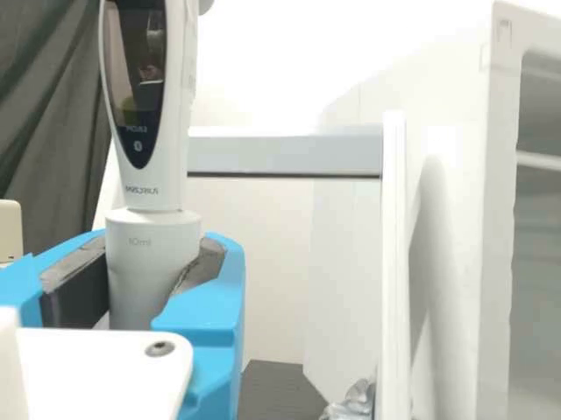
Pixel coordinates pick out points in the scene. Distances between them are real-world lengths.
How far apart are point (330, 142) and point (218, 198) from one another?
2.902 feet

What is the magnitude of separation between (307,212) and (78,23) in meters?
0.85

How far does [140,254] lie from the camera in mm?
105

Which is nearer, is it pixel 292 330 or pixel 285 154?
pixel 285 154

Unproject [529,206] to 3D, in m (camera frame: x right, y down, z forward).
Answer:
(0.375, -0.004, 0.592)

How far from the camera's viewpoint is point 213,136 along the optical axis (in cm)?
37.9

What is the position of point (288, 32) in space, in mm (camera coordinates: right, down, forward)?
(15, -548, 1187)

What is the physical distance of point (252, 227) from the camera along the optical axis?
1168 millimetres

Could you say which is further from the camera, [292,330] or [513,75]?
[292,330]

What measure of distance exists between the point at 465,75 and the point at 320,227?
320 millimetres

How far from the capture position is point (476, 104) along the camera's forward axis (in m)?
0.32

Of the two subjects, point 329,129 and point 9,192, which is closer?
point 329,129

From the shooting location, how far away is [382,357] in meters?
0.29

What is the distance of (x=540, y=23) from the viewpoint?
322 millimetres

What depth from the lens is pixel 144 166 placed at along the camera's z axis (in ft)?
0.34

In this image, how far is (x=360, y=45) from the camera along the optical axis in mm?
1123

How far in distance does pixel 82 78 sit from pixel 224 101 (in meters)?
0.41

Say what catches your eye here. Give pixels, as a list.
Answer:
- dark display (139, 65)
